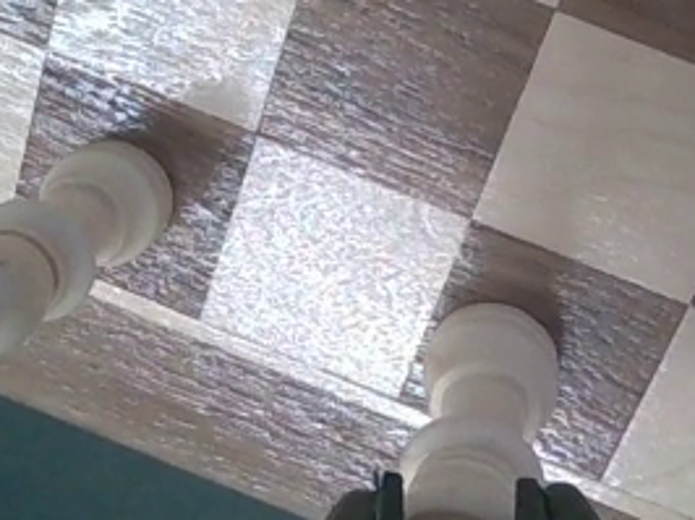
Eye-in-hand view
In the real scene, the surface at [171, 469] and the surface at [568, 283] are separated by 8.9 centimetres, point to point.
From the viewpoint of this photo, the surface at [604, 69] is 12.2 centimetres away.
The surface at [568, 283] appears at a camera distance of 13.4 centimetres.
